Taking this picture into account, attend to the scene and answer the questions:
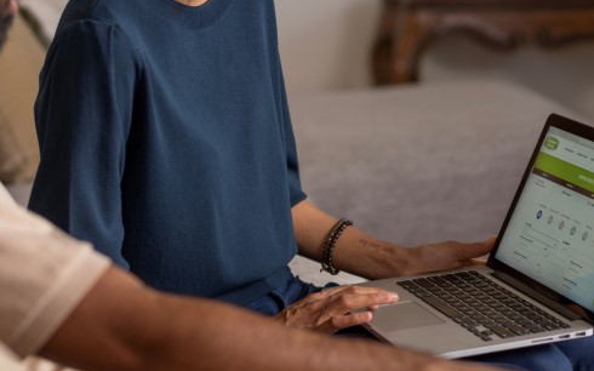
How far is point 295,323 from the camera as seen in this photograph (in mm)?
1666

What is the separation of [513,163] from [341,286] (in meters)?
1.58

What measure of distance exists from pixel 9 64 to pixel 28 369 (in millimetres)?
1781

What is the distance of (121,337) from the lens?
110 centimetres

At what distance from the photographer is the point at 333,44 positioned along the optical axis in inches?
180

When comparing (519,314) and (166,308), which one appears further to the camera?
(519,314)

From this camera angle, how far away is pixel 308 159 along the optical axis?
3178 mm

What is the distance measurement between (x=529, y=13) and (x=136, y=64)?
272 cm

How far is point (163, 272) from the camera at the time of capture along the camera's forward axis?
5.51ft

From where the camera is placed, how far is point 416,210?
3.17 meters

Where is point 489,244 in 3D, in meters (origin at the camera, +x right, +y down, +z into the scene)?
(0.27, 0.08, 1.96)

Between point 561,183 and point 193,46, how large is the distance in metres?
0.52

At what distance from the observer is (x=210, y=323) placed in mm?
1119

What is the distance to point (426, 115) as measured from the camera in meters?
3.49

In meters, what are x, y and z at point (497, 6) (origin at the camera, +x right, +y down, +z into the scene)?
(0.60, -0.54, 4.17)

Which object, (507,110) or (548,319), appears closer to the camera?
(548,319)

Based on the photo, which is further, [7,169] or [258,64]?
[7,169]

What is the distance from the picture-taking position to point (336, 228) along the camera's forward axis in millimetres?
1991

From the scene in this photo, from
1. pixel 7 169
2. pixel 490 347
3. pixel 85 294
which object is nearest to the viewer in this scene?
pixel 85 294

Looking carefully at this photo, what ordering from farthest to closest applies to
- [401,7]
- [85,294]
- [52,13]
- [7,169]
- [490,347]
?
[401,7] → [52,13] → [7,169] → [490,347] → [85,294]

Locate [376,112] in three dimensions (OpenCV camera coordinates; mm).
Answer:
(204, -189, 3553)

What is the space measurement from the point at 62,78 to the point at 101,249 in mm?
206

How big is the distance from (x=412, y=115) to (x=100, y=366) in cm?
244
